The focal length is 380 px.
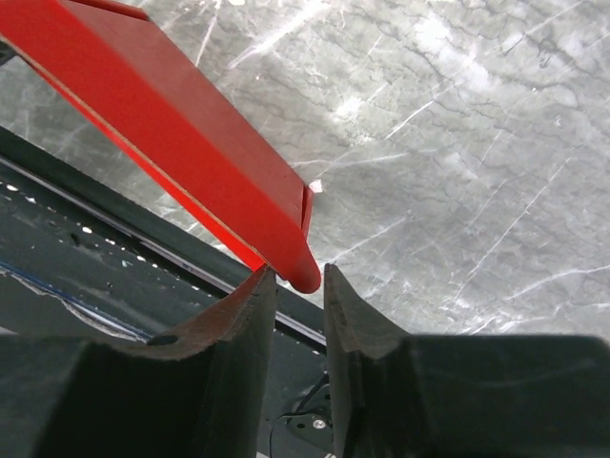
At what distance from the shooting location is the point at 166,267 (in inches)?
10.10

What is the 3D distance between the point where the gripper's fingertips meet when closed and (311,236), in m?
0.09

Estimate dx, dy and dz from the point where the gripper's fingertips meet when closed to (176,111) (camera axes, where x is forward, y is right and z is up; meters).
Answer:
(-0.020, -0.041, 0.058)

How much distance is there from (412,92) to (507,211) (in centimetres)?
9.3

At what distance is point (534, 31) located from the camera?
7.30 inches

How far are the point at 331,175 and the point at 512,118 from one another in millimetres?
104

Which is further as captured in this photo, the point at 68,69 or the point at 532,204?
the point at 532,204

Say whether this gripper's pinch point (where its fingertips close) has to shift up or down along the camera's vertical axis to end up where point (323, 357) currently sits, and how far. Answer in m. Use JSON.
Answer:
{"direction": "down", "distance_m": 0.079}

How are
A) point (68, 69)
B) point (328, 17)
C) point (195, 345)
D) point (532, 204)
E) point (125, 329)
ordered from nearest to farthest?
1. point (195, 345)
2. point (68, 69)
3. point (328, 17)
4. point (532, 204)
5. point (125, 329)

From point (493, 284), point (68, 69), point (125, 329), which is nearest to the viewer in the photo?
point (68, 69)

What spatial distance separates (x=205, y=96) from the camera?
0.18m

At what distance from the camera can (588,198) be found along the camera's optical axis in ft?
0.72

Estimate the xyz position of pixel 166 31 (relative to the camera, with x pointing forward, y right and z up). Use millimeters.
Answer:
(195, -77, 103)

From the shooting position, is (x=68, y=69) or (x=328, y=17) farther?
(x=328, y=17)

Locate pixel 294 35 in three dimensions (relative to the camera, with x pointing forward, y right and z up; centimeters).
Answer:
(19.3, -0.9, 9.9)

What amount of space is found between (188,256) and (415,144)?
0.534 feet

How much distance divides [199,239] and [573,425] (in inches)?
9.29

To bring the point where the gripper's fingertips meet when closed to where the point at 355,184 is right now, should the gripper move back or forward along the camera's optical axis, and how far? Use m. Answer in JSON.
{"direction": "forward", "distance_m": 0.075}

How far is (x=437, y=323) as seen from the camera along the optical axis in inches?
10.33

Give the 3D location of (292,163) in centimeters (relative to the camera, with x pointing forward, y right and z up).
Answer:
(22.1, -1.2, 3.7)

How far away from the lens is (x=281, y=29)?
19.2 centimetres

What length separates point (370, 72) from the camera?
198 millimetres

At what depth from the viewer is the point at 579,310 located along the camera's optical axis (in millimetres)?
251

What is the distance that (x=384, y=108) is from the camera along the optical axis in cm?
20.5

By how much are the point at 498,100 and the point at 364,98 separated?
0.07 m

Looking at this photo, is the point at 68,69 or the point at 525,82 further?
the point at 525,82

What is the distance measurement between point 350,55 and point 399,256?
12.3 cm
